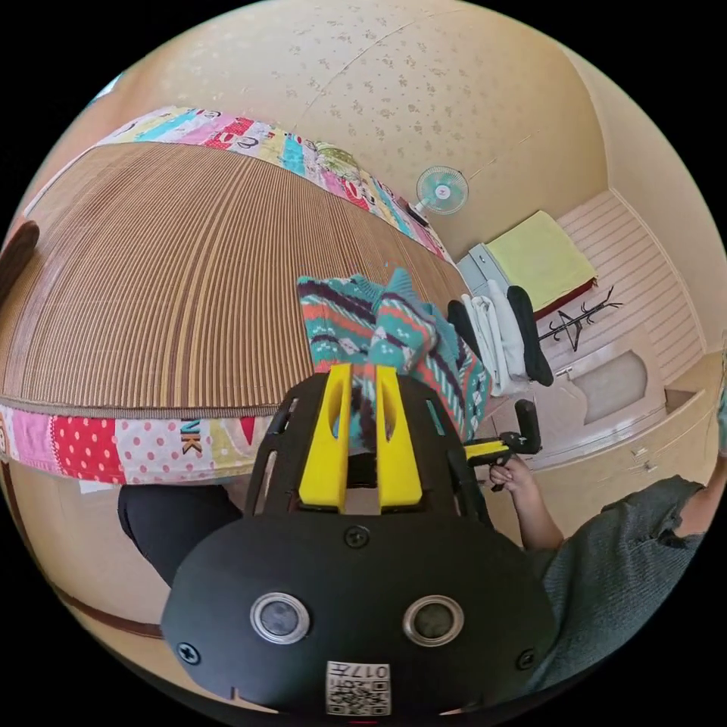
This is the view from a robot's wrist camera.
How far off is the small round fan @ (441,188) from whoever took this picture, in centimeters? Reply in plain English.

I'd say 131 centimeters.

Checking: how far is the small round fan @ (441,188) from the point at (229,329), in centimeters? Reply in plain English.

Straight line: 194 centimeters.

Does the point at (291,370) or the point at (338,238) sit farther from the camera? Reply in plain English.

That's the point at (338,238).

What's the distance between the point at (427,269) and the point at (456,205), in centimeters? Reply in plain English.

Just about 102 centimeters.

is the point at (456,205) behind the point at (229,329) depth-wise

Yes.

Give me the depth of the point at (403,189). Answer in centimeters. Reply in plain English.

It's about 156 centimeters away.

